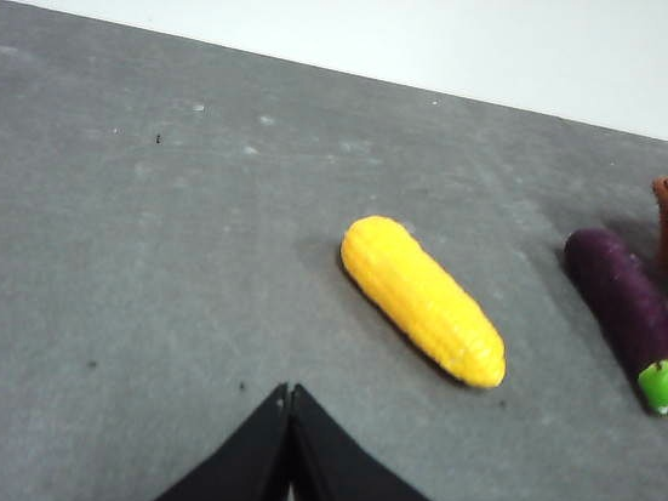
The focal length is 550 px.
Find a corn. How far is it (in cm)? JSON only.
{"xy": [422, 300], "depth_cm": 31.0}
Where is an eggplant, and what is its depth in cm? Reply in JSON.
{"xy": [626, 307], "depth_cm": 36.9}
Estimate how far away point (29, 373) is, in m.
0.253
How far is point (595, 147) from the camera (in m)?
0.695
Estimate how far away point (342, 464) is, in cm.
9.1
